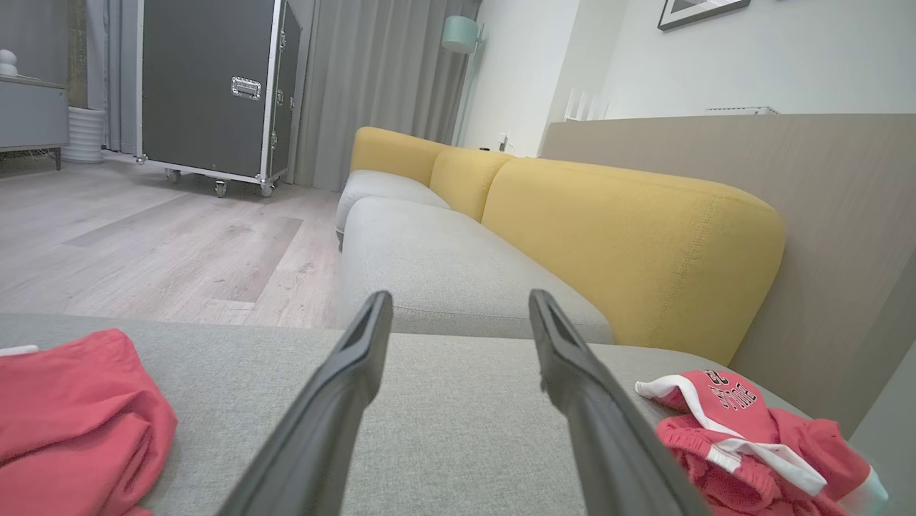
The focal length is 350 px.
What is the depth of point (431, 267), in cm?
73.7
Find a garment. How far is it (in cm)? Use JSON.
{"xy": [87, 416], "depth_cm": 18.3}
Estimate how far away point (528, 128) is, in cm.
201.2
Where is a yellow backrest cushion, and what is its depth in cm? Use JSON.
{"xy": [660, 242], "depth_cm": 75.1}
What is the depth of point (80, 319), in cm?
33.3
